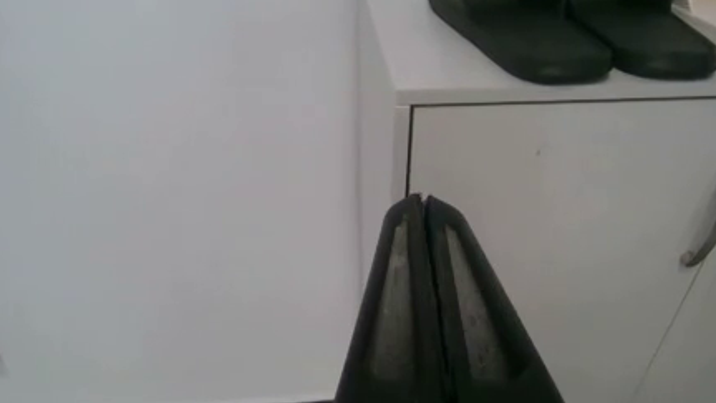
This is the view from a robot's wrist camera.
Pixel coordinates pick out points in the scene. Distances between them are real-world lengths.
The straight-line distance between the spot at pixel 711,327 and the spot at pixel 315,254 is 47.9 cm.
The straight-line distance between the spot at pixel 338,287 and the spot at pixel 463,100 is 51.9 cm.
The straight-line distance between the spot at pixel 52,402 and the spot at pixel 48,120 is 51.7 cm.
